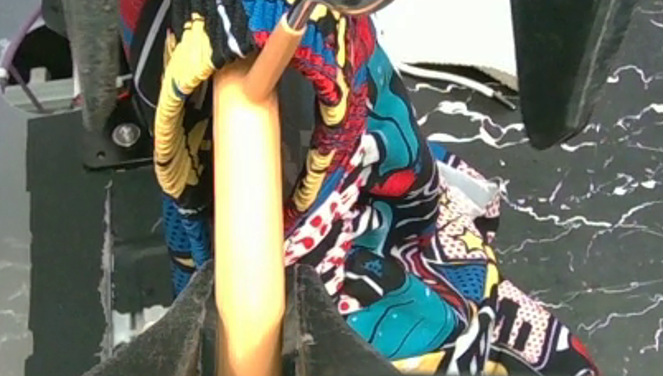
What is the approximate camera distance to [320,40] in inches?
4.87

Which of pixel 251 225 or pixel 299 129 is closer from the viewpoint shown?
pixel 251 225

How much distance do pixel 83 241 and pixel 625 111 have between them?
0.404 meters

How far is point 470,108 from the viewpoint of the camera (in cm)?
54.0

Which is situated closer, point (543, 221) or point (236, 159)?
point (236, 159)

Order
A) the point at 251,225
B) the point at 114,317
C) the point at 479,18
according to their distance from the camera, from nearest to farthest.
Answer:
the point at 251,225
the point at 114,317
the point at 479,18

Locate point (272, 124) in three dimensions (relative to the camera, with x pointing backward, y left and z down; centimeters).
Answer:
(-11.8, 1.0, -1.0)

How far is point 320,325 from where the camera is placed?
0.337 ft

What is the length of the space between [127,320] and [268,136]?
0.382 metres

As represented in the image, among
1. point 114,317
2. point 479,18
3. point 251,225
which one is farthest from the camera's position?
point 479,18

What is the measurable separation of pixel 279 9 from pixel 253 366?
0.056 metres

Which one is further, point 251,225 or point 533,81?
point 533,81

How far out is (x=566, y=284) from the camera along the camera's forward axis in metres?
0.475

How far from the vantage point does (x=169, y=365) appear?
8.8cm

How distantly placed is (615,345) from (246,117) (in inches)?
15.98

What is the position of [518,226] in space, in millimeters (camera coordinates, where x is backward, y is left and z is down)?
(-494, -127, 27)

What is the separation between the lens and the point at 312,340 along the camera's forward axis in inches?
3.79

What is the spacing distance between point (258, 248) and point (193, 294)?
1.6cm

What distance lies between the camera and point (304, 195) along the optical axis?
0.508 feet

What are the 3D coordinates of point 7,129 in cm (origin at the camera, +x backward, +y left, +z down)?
(-53.6, 24.9, -4.5)

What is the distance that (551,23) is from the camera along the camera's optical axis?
0.149 meters

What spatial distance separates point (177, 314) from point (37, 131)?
474 millimetres

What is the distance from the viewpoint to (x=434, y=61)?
0.547 meters
